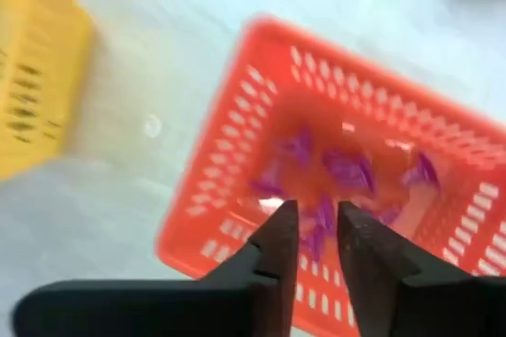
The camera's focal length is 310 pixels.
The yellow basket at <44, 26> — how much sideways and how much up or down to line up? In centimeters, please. left 13.8, up 6.9
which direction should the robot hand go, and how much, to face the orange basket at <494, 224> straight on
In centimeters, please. right 9.0, down 2.5
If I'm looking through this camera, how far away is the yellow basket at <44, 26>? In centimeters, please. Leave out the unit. 15.3
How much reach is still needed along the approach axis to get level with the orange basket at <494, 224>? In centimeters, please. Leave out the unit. 3.7
